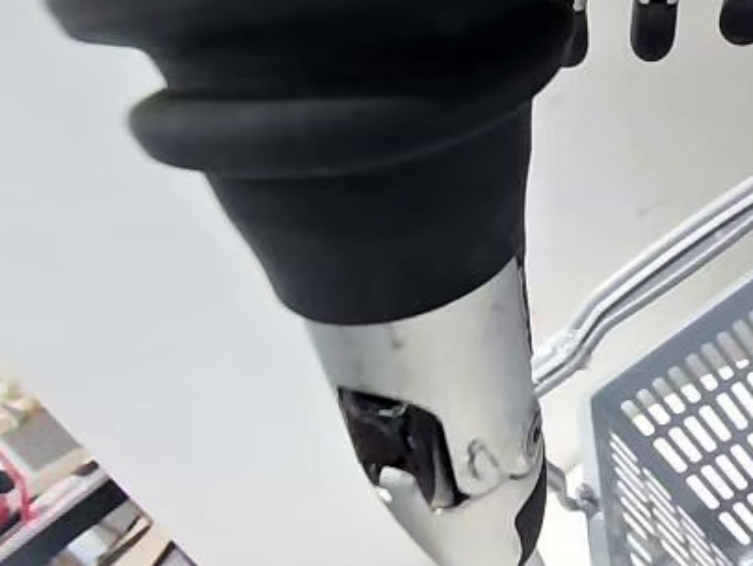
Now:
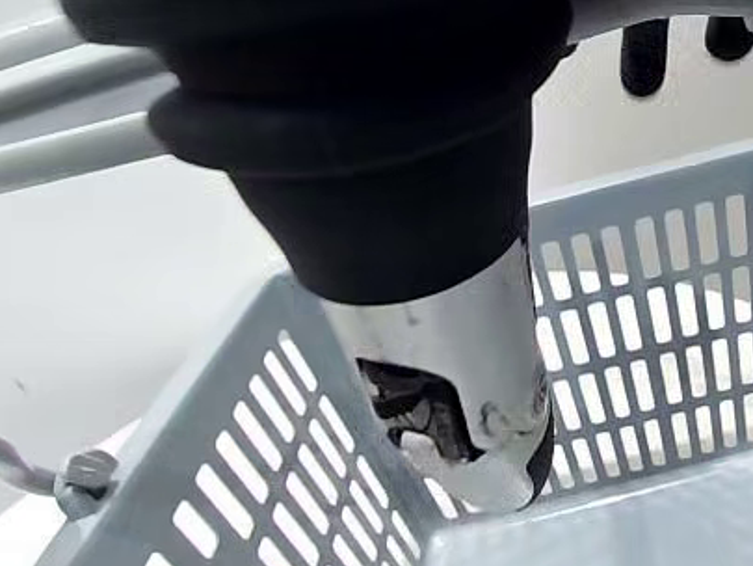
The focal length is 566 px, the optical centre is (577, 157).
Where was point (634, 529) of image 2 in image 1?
out of view
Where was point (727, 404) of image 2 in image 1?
out of view
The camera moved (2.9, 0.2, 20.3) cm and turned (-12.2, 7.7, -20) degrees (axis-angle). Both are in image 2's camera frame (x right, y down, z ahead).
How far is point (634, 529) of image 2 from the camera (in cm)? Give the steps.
Match in image 1: out of view, so can't triangulate
Depth ~ 31.1 cm
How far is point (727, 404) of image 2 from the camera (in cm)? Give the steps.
Match in image 1: out of view, so can't triangulate
Depth ~ 35.5 cm
